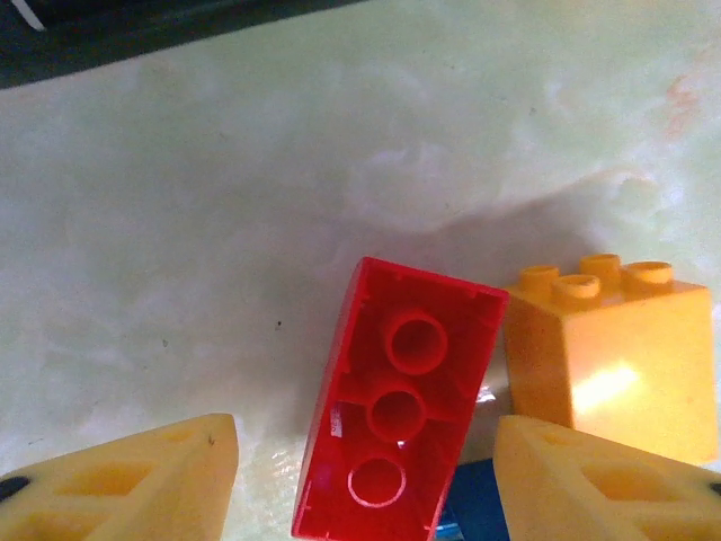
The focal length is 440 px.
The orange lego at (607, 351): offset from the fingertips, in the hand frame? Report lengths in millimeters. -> right by 48 mm, up by 16 mm, forward by 1 mm
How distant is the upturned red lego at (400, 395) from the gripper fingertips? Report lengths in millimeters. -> roughly 9 mm
